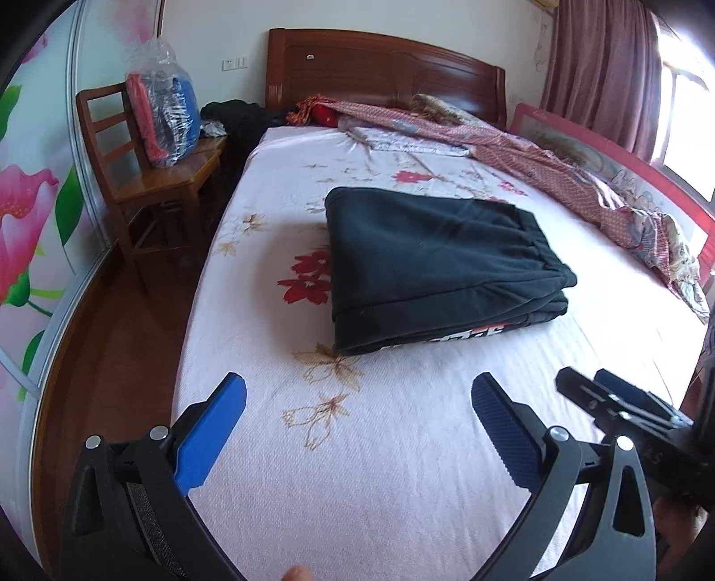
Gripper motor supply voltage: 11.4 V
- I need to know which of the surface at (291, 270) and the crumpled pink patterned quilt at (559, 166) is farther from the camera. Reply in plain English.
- The crumpled pink patterned quilt at (559, 166) is further away.
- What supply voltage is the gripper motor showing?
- The gripper motor supply voltage is 11.4 V.
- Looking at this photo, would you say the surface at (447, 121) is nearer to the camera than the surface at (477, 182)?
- no
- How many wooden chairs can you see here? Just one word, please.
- One
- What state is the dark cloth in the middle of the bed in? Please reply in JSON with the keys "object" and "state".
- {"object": "dark cloth", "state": "folded"}
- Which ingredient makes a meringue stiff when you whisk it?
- Egg whites
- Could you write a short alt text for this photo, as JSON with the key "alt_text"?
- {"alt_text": "A bedroom seen from behind a pair of gripper jaws, with dark folded fabric lying on a bed with a pale floral sheet"}
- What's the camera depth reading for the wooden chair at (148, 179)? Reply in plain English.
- I'd say 72.0 cm.
